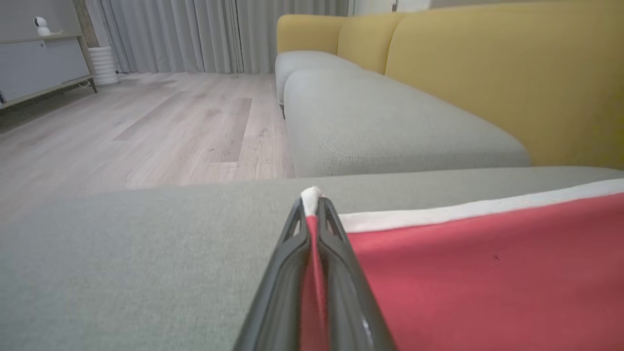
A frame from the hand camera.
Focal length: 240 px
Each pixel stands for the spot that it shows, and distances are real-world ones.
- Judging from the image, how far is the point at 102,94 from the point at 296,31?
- 190.1cm
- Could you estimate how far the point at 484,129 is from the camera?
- 61.0cm
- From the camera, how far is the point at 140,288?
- 18.4cm
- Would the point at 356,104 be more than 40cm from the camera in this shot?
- Yes
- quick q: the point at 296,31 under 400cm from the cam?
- Yes
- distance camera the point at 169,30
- 282.4cm
